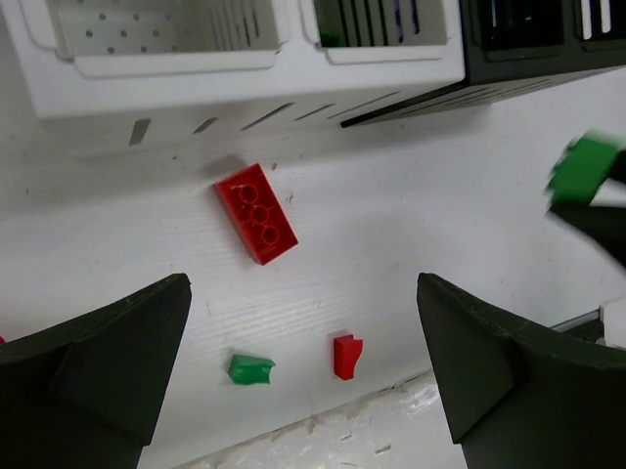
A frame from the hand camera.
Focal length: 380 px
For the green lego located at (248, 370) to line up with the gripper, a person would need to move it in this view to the right.
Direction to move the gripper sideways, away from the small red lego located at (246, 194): right.
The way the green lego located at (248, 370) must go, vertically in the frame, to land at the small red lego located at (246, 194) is up.
